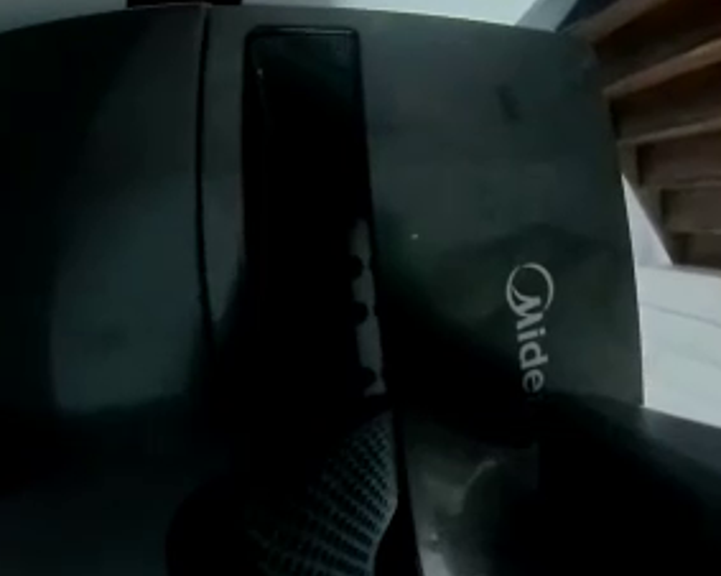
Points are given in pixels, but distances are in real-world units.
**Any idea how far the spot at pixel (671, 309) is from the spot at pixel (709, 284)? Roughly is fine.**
1 foot.

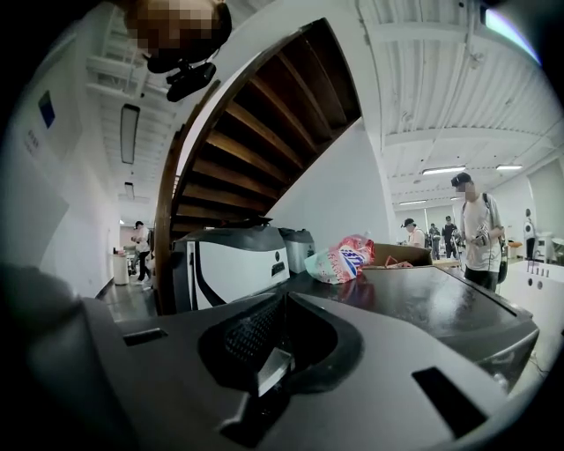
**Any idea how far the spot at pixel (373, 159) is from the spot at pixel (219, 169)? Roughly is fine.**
6 feet.

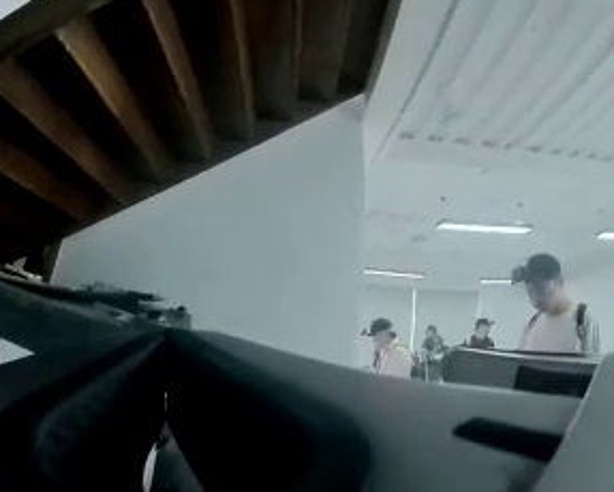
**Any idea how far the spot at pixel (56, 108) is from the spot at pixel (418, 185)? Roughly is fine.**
12 feet.

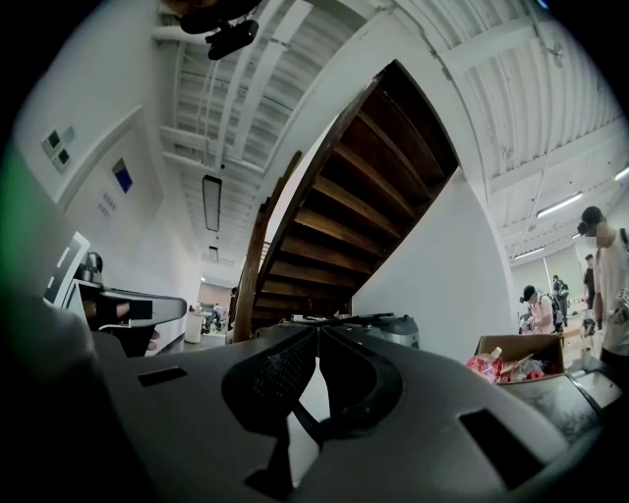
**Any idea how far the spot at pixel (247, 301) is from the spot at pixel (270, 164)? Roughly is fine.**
5 feet.

